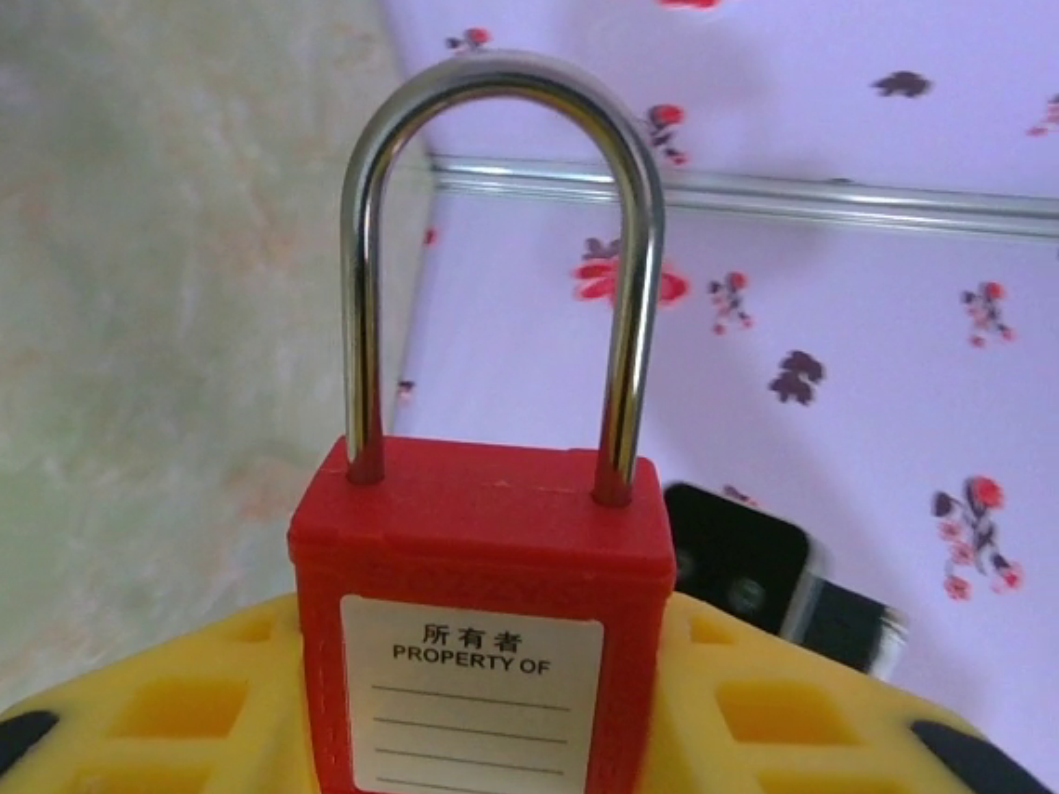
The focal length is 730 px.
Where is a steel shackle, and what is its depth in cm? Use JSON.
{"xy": [487, 75], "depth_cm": 6.5}
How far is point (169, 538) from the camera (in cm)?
33.5
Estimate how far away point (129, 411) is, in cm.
29.3
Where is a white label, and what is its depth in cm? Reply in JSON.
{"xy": [470, 701], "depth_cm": 7.8}
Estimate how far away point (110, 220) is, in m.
0.27
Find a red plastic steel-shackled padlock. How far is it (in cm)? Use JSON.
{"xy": [482, 599], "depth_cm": 7.2}
